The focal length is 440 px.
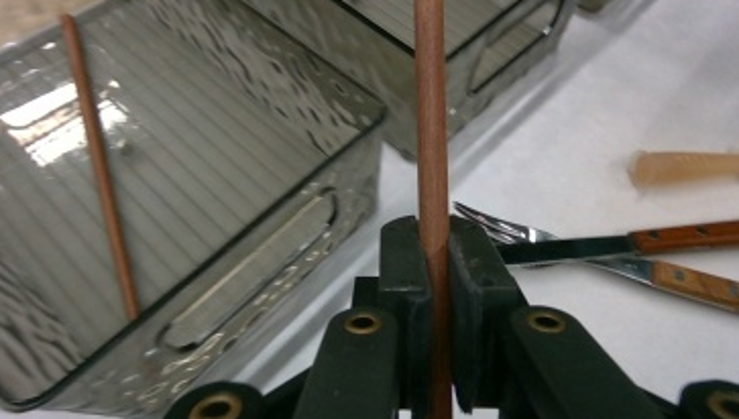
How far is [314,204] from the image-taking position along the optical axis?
173 mm

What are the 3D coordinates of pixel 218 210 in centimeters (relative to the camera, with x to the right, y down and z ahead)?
(-7.9, 0.1, 23.6)

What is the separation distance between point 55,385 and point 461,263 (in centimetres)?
11.9

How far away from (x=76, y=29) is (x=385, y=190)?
0.768 ft

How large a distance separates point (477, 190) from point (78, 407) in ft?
0.65

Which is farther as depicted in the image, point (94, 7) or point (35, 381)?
point (94, 7)

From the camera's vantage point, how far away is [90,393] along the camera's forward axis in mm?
136

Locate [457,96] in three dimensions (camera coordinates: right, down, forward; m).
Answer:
(0.044, -0.057, 0.223)

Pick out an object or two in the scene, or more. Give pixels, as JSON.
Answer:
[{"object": "chopstick", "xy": [430, 131]}]

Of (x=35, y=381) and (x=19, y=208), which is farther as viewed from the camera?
(x=19, y=208)

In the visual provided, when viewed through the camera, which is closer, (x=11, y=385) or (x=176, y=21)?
(x=11, y=385)

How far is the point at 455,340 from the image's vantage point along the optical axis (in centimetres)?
8.4

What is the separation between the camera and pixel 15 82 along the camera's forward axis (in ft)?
0.92

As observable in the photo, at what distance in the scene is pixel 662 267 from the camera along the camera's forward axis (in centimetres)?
20.7

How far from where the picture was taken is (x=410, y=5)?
1.040 ft

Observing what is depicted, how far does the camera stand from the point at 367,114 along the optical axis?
188mm

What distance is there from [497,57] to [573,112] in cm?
7.0

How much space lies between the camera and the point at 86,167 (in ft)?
0.82
